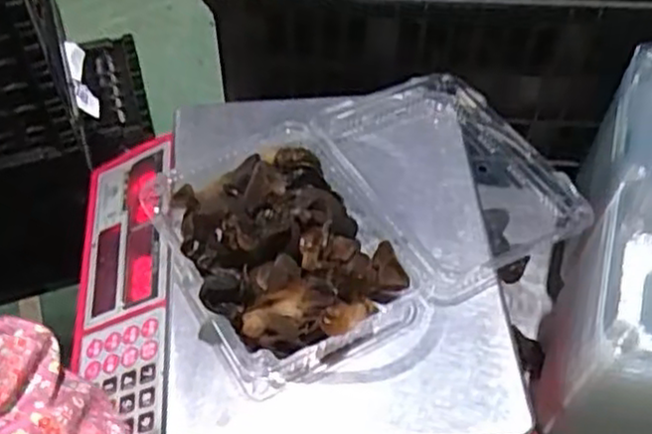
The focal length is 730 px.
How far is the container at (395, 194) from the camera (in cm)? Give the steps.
Endpoints: (180, 288), (512, 126)
Physical span: about 25.3 cm
Apparent span = sqrt((512 - 180)^2 + (288 - 126)^2) = 369 px
Depth = focal length * physical span / apparent span = 730 * 25.3 / 369 = 50.1 cm
